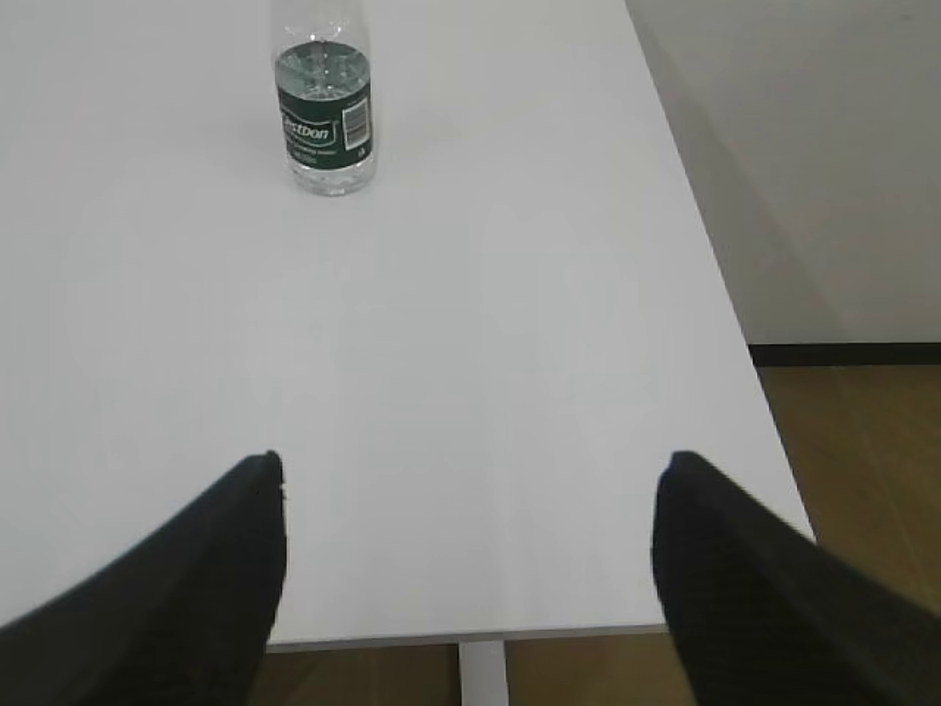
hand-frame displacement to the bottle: Left: 0.07 m; up: 0.02 m; forward: 0.33 m
